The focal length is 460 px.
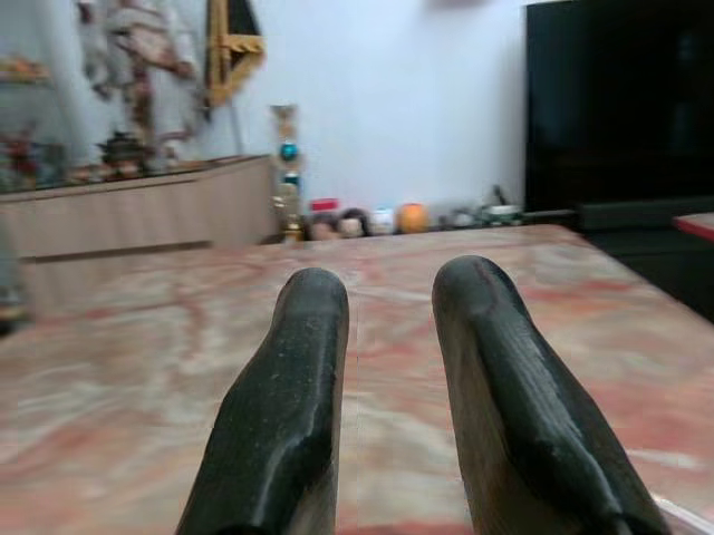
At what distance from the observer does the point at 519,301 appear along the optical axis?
86mm

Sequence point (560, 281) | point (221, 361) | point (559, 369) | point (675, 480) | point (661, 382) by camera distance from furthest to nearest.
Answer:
1. point (560, 281)
2. point (221, 361)
3. point (661, 382)
4. point (675, 480)
5. point (559, 369)

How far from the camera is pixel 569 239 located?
84.8 centimetres

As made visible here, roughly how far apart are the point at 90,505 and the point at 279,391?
33.4cm

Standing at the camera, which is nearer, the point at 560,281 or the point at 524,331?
the point at 524,331

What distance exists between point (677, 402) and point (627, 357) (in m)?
0.075

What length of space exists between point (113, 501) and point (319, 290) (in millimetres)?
313

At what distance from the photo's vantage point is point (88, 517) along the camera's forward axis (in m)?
0.299

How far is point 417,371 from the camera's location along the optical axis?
0.437 meters

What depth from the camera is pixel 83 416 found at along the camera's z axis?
41.9 cm

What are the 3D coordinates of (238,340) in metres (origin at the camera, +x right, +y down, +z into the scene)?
(-0.145, 0.087, 0.544)

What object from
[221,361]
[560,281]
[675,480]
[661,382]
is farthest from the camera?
[560,281]

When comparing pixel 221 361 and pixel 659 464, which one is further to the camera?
pixel 221 361

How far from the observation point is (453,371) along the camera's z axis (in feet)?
0.317

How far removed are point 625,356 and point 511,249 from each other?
0.414 m

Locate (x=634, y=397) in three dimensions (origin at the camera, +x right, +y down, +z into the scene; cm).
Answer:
(22.6, 10.6, 36.5)

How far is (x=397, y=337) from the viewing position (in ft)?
1.682

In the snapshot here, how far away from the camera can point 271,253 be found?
0.954m

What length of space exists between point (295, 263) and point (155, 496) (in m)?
0.582

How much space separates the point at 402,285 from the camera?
68.0 cm

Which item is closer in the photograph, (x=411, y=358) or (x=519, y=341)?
(x=519, y=341)

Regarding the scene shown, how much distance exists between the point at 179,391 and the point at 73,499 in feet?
0.450

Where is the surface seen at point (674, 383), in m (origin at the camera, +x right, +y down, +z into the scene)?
(0.267, 0.098, 0.376)
